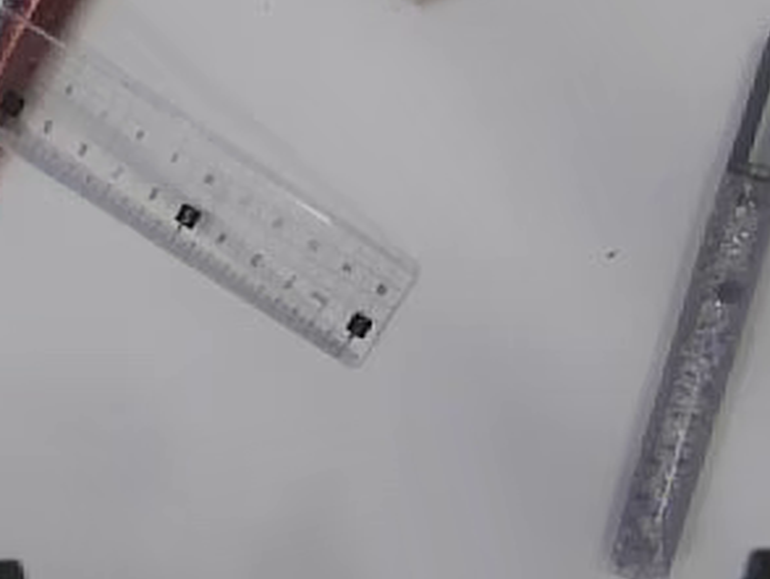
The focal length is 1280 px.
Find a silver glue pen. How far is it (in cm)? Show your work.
Position in the image: (713, 310)
Endpoints: (683, 297), (749, 316)
Size in the image = sqrt((749 - 683)^2 + (316 - 297)^2) = 69 px
True size: about 1.5 cm
Depth = focal length * true size / size in the image = 1280 * 1.5 / 69 = 27.8 cm
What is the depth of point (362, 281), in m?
0.313
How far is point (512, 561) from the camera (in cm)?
31.5
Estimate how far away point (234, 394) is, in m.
0.323
